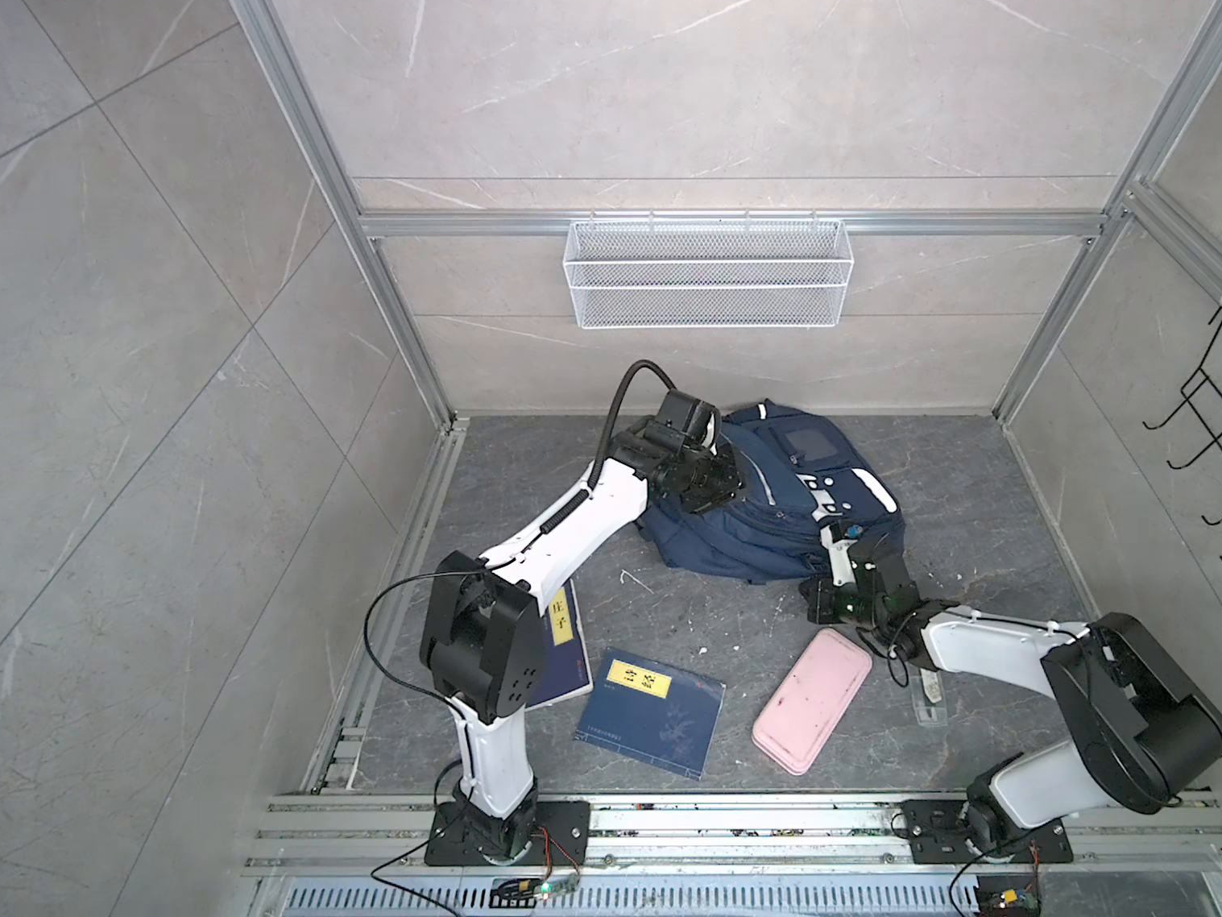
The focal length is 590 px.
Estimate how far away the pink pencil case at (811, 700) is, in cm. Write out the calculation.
Edge pixels: (781, 681), (841, 719)
Real size ≈ 9.6 cm
Size in pixels = sqrt((841 - 781)^2 + (719 - 681)^2) = 71 px
Distance = focal length * real size / size in pixels = 590 * 9.6 / 71 = 79.8 cm
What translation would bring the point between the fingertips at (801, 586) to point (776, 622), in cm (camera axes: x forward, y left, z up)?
0.4, 3.9, -5.9
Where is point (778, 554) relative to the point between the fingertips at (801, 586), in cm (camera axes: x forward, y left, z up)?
-4.7, 4.4, 5.7
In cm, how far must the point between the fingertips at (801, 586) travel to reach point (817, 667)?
12.7
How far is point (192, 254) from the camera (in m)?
0.653
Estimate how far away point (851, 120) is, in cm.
83.1
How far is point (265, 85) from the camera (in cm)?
76.7
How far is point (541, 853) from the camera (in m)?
0.731
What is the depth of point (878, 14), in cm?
74.0
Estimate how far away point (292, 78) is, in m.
0.774
